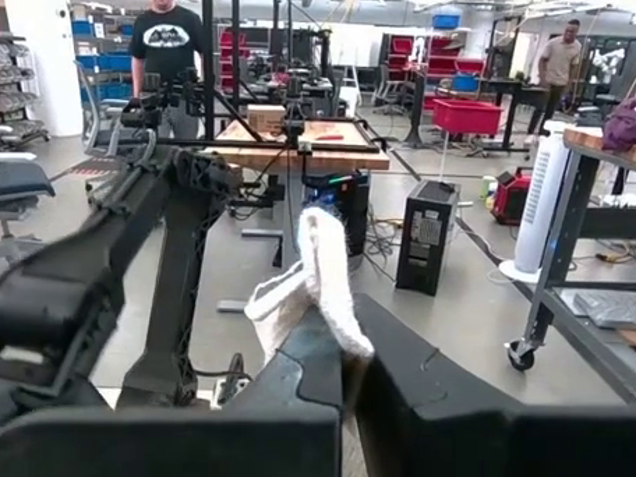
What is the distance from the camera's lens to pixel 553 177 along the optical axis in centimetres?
250.7

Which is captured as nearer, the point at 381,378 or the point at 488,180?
the point at 381,378

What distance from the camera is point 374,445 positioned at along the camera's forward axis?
0.079m

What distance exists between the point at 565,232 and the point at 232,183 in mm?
1506

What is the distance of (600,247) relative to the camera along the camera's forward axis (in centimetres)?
332.5

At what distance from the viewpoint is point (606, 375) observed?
192.6 cm

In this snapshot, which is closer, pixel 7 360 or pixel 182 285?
pixel 7 360

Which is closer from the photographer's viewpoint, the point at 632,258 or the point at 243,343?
the point at 243,343

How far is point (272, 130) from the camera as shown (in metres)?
2.137

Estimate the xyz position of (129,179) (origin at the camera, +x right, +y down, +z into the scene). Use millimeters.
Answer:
(-179, -56, 414)

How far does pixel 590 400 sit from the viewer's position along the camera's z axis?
179.1cm

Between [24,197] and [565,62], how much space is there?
5165mm

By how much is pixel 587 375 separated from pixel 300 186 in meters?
1.470

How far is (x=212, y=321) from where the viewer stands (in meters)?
2.142

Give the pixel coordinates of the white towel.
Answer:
(321, 276)

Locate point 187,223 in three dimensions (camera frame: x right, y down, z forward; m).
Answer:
(-0.150, -0.017, 0.505)

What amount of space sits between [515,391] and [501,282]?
1.009 metres

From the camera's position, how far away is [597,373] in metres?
1.946
